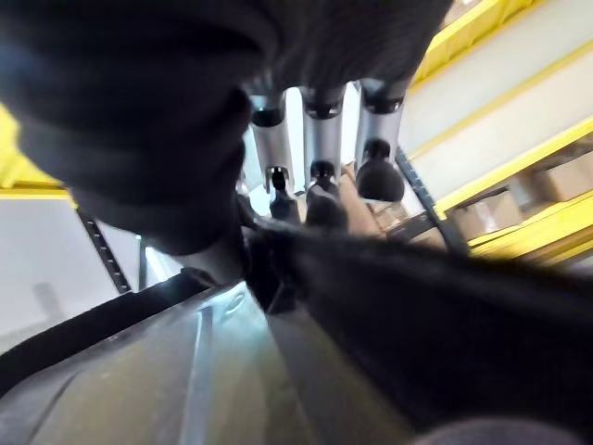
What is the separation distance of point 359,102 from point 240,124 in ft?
0.229

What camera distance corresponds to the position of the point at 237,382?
0.107 m

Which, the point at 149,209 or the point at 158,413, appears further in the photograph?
the point at 158,413

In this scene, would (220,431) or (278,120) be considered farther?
(278,120)

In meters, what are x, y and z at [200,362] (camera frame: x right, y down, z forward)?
(-0.039, 0.059, 0.139)

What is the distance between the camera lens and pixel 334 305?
0.248ft

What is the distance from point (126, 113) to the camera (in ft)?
0.179

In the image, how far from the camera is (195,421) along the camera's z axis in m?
0.107

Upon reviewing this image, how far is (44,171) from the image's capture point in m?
0.070

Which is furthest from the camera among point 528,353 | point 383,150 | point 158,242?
point 383,150

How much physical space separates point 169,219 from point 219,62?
0.038 m

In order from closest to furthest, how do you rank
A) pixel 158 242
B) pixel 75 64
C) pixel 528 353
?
pixel 528 353 → pixel 75 64 → pixel 158 242

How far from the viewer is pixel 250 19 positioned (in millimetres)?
52

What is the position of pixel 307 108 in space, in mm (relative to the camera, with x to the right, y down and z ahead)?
(10, -54, 121)

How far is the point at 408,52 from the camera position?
0.074m

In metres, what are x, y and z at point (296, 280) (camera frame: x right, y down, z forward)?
(0.004, 0.013, 0.091)

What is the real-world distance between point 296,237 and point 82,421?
156 mm

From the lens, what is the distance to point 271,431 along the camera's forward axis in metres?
0.077

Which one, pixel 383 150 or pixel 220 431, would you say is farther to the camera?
pixel 383 150

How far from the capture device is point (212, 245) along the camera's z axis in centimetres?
8.8

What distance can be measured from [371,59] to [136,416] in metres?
0.165

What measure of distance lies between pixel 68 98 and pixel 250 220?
0.064 meters

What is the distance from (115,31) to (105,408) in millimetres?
175
